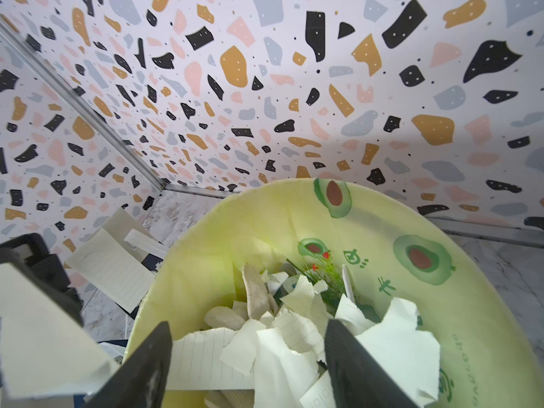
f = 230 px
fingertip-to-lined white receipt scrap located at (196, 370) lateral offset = left: 51 mm
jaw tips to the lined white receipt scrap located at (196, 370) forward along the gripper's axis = 63 mm
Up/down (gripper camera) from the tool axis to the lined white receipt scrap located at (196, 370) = down
